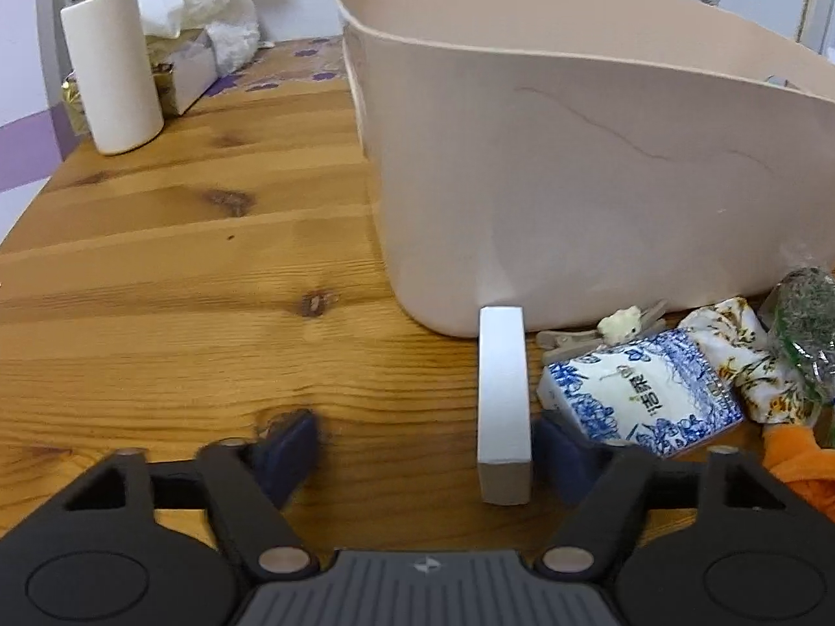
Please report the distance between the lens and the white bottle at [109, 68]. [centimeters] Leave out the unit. 27.6
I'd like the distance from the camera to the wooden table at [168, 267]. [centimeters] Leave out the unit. 22.4
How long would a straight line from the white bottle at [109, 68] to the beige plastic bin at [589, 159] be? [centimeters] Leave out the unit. 34.8
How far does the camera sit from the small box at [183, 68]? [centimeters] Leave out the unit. 36.1
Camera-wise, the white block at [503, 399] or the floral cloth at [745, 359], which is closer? white block
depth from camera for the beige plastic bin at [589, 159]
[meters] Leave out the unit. 0.132
